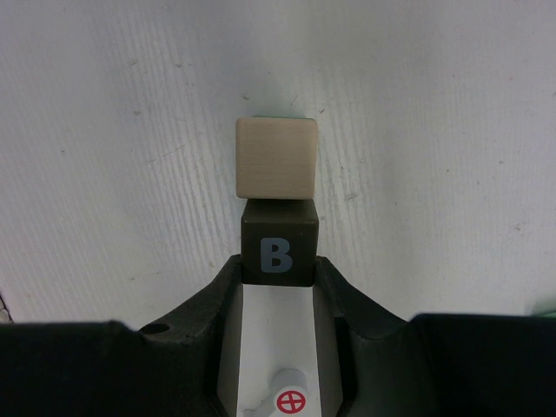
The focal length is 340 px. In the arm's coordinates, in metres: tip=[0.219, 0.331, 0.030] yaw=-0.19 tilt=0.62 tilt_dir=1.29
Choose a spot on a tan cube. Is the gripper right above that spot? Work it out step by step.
Tan cube: pixel (274, 147)
Where the gripper would land: (281, 254)
Error right in the image: about -0.003 m
Error up in the image: about 0.047 m
Image right, in the arm's axes = (cos(yaw), sin(yaw)) = (cos(-0.19), sin(-0.19)) = (0.982, -0.189)
Image up, in the arm's axes = (-sin(yaw), cos(yaw)) = (0.189, 0.982)
Move = error right * image right + error up * image up = -0.003 * (0.982, -0.189) + 0.047 * (0.189, 0.982) = (0.006, 0.047) m
Goal = tip + move = (0.219, 0.331) + (0.006, 0.047) = (0.225, 0.378) m
Distance to move = sqrt(0.006^2 + 0.047^2) = 0.047 m
Lined up (within 0.02 m)? 0.047 >= 0.02, so no
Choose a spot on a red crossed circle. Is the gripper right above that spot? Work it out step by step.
Red crossed circle: pixel (290, 403)
Where the gripper would land: (281, 254)
Error right in the image: about 0.007 m
Error up in the image: about -0.112 m
Image right, in the arm's axes = (cos(yaw), sin(yaw)) = (cos(-0.19), sin(-0.19)) = (0.982, -0.189)
Image up, in the arm's axes = (-sin(yaw), cos(yaw)) = (0.189, 0.982)
Move = error right * image right + error up * image up = 0.007 * (0.982, -0.189) + (-0.112) * (0.189, 0.982) = (-0.014, -0.111) m
Goal = tip + move = (0.219, 0.331) + (-0.014, -0.111) = (0.205, 0.220) m
Distance to move = sqrt((-0.014)^2 + (-0.111)^2) = 0.112 m
Lined up (within 0.02 m)? 0.112 >= 0.02, so no
